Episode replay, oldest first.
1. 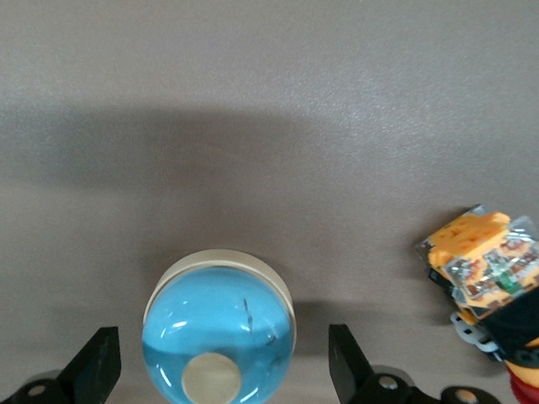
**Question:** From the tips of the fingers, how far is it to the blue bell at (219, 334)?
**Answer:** 46mm.

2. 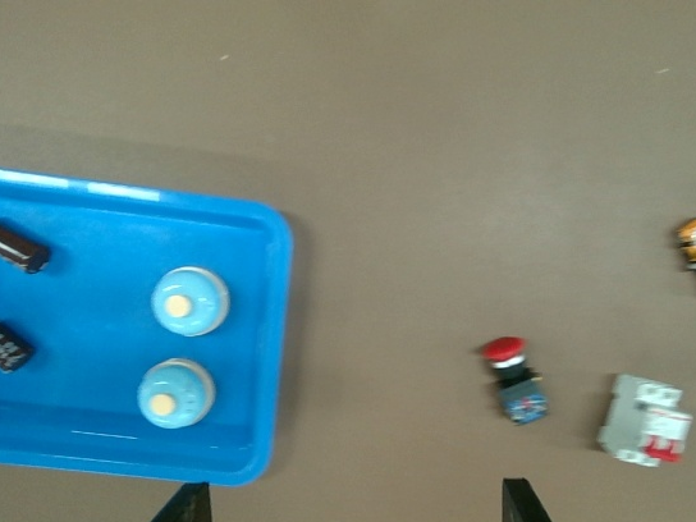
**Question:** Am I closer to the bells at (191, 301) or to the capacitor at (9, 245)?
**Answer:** The bells.

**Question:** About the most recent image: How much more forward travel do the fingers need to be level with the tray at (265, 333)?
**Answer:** 284mm.

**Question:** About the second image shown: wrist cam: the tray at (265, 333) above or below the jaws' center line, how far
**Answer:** Up by 5mm.

